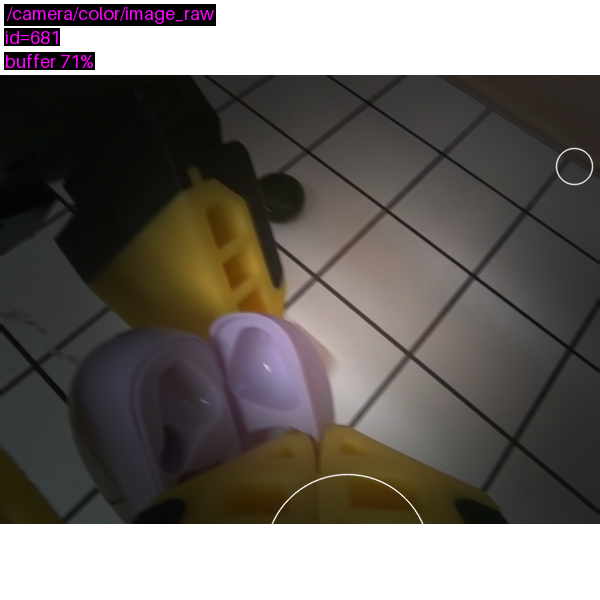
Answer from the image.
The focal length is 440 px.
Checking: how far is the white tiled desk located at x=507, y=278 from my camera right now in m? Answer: Somewhere near 0.384 m.
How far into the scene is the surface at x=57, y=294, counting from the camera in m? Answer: Close to 0.344 m.
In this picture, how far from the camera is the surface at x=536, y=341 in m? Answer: Approximately 0.361 m.
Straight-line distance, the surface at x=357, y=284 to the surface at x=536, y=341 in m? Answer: I'd say 0.159 m.
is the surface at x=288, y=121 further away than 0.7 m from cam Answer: No.
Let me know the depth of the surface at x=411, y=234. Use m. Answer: Its depth is about 0.396 m.
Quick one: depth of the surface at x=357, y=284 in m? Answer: About 0.370 m from the camera.
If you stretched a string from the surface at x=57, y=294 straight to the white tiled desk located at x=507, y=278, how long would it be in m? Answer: Roughly 0.380 m.
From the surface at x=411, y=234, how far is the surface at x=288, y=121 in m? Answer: Best guess: 0.175 m.
